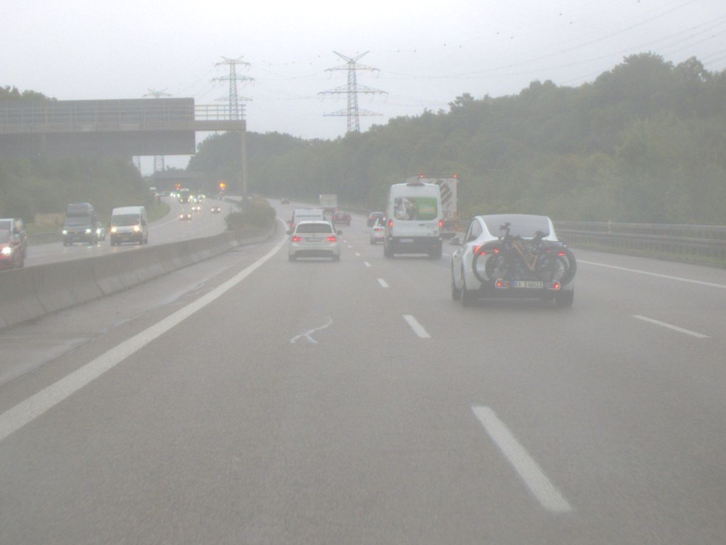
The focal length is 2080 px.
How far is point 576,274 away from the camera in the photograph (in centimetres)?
3381

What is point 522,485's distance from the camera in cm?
1185

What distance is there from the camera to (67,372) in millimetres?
20247

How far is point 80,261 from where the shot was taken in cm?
3590

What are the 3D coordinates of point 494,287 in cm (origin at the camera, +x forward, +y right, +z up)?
(3407, 215, -25)

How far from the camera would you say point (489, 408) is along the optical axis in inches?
655

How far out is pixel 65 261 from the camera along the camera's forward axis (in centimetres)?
3450

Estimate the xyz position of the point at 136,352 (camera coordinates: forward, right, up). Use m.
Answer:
(23.61, -2.57, -0.90)

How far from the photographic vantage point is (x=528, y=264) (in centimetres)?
3345

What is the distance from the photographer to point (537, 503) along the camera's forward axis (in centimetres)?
1113

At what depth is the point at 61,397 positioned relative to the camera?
58.1 ft
